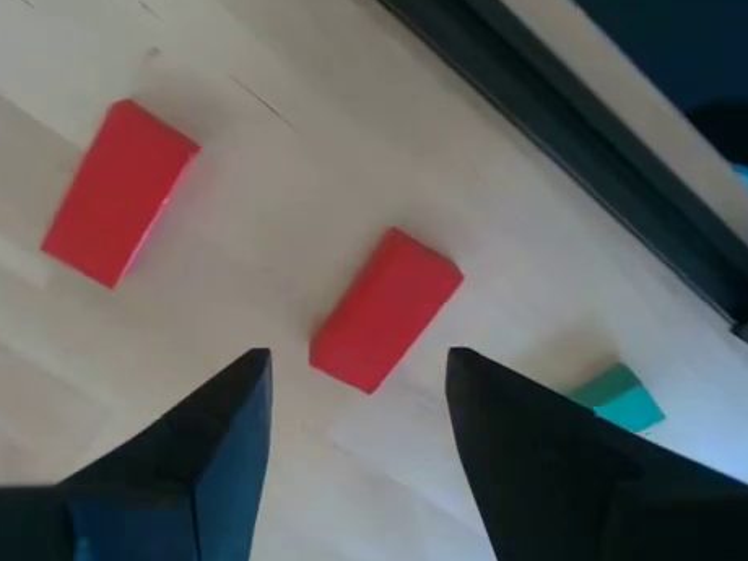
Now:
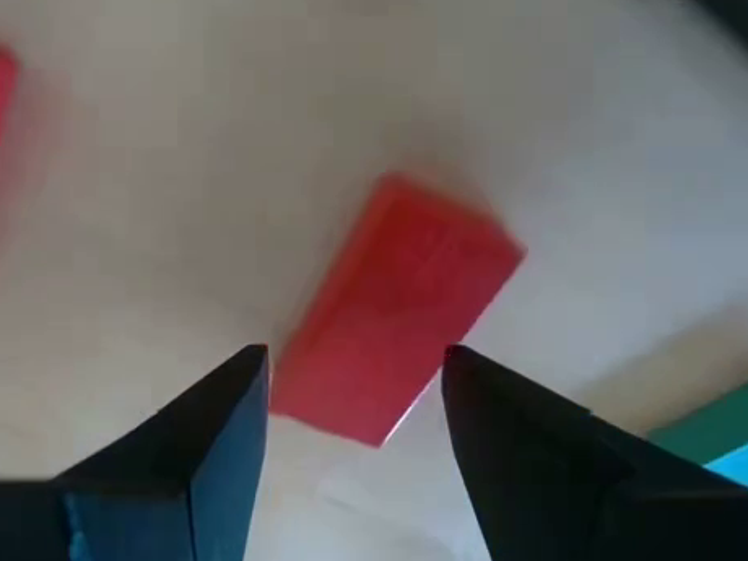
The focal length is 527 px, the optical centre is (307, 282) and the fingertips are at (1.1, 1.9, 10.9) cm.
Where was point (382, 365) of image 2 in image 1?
[380, 336]
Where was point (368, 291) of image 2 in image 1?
[374, 292]
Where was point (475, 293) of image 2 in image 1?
[434, 300]
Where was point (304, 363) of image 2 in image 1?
[331, 335]
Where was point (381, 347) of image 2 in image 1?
[380, 325]
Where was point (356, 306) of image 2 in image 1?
[367, 300]
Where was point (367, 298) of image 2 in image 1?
[373, 296]
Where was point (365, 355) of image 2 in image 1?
[370, 329]
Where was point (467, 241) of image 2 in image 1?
[432, 269]
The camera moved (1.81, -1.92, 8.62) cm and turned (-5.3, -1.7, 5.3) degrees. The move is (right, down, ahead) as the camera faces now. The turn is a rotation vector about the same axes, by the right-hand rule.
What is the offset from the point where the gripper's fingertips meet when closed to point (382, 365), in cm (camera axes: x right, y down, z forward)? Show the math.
Match in image 1: (380, 336)
Lens distortion: small
Without the rotation = (380, 336) rotated by (5.3, 1.7, -5.3) degrees = (398, 280)
Parallax in y = 280 − 365 = -85 px
Pixels from centre = 280 − 282 = -2 px
Depth = (focal length × move down − pixels from centre × move ahead) ÷ parallax = (527 × (-1.92) − (-2) × 8.62) ÷ (-85) = (-1011.84 − (-17.24)) ÷ (-85) = -994.6 ÷ (-85) = 11.7 cm
Right of the camera = (x − centre x) × depth ÷ focal length = (382 − 307) × 11.7 ÷ 527 = 1.7 cm
Down from the camera = (y − centre y) × depth ÷ focal length = (365 − 282) × 11.7 ÷ 527 = 1.8 cm
Offset = (right, down, depth) − fingertips = (1.7, 1.8, 11.7) − (1.1, 1.9, 10.9) = (0.6, -0.1, 0.8) cm
If I closed now, would that point be between the fingertips? maybe
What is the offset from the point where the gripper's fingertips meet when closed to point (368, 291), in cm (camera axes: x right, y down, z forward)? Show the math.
Match in image 1: (374, 292)
Lens distortion: small
Without the rotation = (374, 292) rotated by (5.3, 1.7, -5.3) degrees = (389, 236)
Parallax in y = 236 − 291 = -55 px
Pixels from centre = 236 − 282 = -46 px
Depth = (focal length × move down − pixels from centre × move ahead) ÷ parallax = (527 × (-1.92) − (-46) × 8.62) ÷ (-55) = (-1011.84 − (-396.52)) ÷ (-55) = -615.32 ÷ (-55) = 11.2 cm
Right of the camera = (x − centre x) × depth ÷ focal length = (368 − 307) × 11.2 ÷ 527 = 1.3 cm
Down from the camera = (y − centre y) × depth ÷ focal length = (291 − 282) × 11.2 ÷ 527 = 0.2 cm
Offset = (right, down, depth) − fingertips = (1.3, 0.2, 11.2) − (1.1, 1.9, 10.9) = (0.2, -1.7, 0.3) cm
If I closed now, would that point be between the fingertips? maybe
